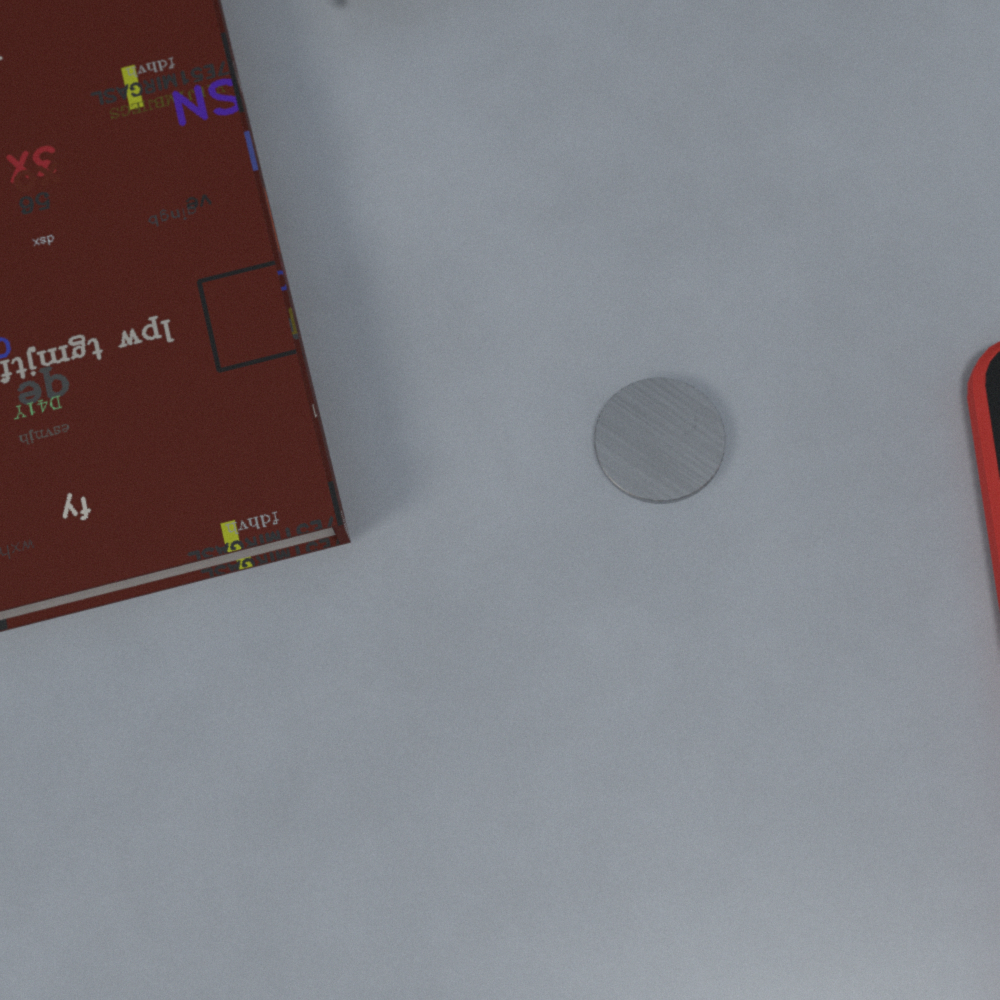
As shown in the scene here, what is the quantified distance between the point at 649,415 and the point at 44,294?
11.9 centimetres

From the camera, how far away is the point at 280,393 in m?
0.34

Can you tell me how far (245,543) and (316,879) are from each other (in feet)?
0.20

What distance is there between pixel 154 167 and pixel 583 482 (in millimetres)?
105

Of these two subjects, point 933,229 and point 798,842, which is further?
point 933,229

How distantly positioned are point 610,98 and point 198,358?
0.334 ft

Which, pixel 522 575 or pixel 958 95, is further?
pixel 958 95

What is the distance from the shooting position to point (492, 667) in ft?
1.09

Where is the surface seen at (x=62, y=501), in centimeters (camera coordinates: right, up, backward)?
(-8.1, 0.0, -33.2)

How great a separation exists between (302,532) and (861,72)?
150mm

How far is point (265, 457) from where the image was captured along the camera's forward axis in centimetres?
33.3

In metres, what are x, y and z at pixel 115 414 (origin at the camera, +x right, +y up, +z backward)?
(-0.073, 0.016, -0.336)

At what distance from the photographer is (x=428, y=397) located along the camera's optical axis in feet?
1.15

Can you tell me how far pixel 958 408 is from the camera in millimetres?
345

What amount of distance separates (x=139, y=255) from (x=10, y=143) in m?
0.04

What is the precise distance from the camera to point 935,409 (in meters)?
0.34

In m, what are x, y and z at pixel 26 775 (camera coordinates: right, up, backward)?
(-0.088, -0.051, -0.330)

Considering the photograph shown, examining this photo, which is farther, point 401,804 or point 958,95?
point 958,95

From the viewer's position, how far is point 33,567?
32.8 centimetres

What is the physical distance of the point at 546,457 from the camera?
0.34 meters

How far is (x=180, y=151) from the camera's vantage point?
352 millimetres
